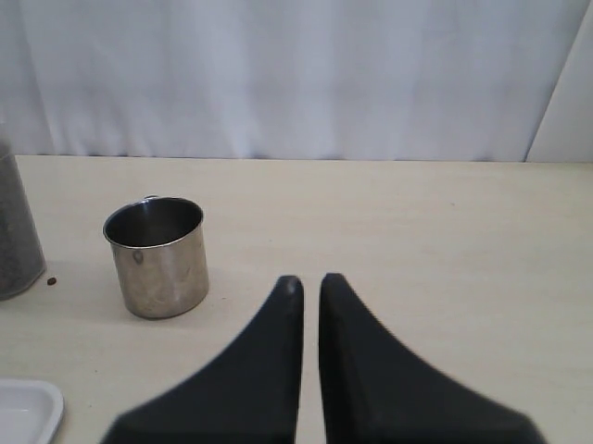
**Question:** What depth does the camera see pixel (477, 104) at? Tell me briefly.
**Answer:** The z-distance from the camera to pixel (477, 104) is 25.5 inches.

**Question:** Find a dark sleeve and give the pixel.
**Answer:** This photo doesn't show any dark sleeve.

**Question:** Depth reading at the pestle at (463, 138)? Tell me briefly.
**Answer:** I can't find the pestle in this picture.

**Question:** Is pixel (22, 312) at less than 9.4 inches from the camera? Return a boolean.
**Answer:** false

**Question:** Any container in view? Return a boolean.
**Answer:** true

